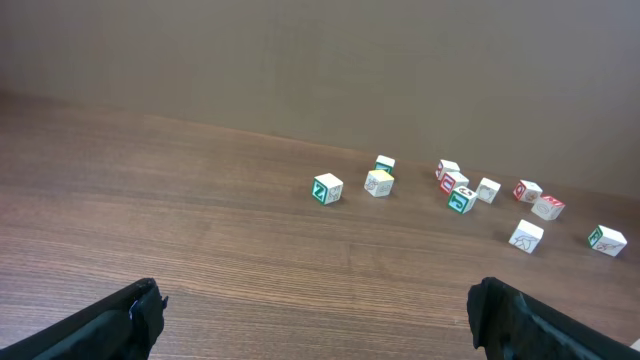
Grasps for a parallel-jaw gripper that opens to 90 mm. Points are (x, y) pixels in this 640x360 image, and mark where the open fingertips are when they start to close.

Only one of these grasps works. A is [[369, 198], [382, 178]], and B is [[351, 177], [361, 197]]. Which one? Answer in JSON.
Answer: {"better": "A", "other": "misses"}

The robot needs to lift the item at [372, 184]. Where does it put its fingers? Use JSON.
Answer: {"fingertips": [[362, 177], [394, 199]]}

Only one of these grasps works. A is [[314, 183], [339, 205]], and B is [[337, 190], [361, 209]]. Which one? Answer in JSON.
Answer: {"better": "A", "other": "finger_hits_object"}

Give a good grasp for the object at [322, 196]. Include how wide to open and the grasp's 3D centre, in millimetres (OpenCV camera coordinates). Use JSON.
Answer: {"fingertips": [[312, 199], [343, 192]], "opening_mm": 55, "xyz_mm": [12, 22, 461]}

